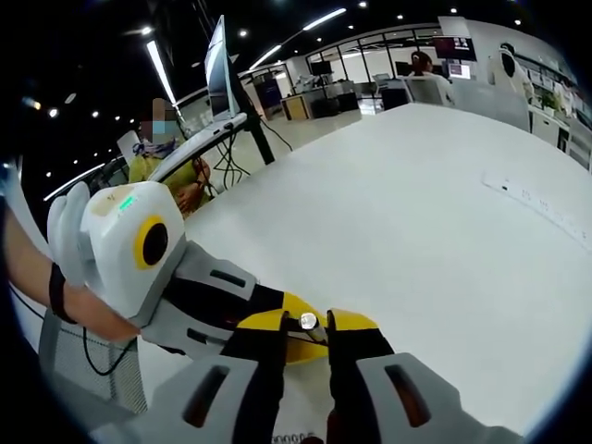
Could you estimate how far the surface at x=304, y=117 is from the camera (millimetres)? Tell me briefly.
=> The camera is separated from the surface at x=304, y=117 by 4323mm.
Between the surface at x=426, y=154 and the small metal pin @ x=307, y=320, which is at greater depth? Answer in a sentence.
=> Of the surface at x=426, y=154 and the small metal pin @ x=307, y=320, the more remote from the camera is the surface at x=426, y=154.
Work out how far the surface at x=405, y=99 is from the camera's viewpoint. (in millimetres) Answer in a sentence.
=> From where the picture was taken, the surface at x=405, y=99 is about 2948mm away.
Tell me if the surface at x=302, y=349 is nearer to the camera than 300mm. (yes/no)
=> yes
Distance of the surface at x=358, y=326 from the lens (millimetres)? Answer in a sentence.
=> The range from the camera to the surface at x=358, y=326 is 85mm.
